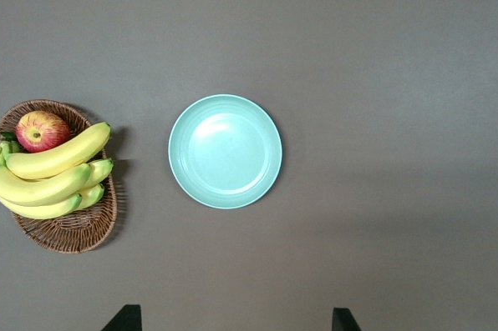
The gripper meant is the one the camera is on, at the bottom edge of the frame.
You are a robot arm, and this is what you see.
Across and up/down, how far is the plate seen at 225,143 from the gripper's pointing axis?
4.9 centimeters to the left / 13.2 centimeters up
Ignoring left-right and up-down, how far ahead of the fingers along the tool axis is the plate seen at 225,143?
42.6 centimeters
